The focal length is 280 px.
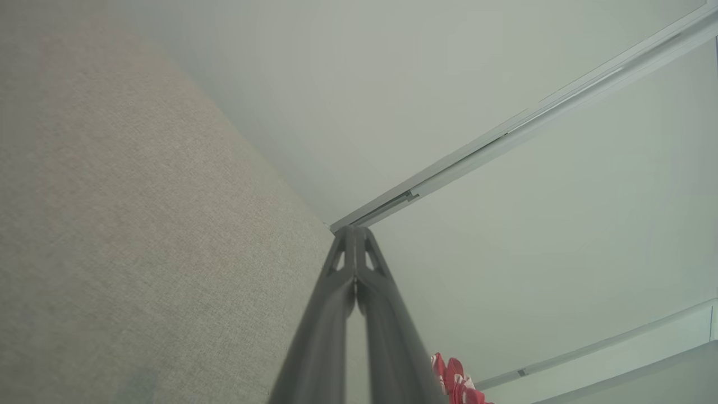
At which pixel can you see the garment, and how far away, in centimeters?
[458,386], 49.0 centimeters

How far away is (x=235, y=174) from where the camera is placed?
31.2 cm

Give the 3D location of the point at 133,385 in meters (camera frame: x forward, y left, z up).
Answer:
(0.137, 0.118, -0.090)

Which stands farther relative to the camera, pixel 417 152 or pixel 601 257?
pixel 601 257

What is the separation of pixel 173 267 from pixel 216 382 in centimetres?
8.2

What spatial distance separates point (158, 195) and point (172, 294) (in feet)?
0.26

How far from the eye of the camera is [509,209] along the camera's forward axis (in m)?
0.79

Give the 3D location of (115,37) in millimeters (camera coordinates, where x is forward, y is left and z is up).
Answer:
(263, 245, 177)

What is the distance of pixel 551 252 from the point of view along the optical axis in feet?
2.81

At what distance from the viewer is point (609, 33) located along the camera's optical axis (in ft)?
1.89

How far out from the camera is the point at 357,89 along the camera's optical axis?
61.8cm

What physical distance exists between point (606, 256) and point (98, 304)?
3.917ft

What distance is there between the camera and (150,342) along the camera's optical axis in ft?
0.50

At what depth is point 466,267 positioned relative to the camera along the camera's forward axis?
882 millimetres

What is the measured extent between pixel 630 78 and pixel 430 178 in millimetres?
511

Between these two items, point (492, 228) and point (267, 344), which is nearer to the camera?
point (267, 344)

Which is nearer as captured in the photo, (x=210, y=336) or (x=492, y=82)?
(x=210, y=336)

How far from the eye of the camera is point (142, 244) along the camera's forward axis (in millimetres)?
178
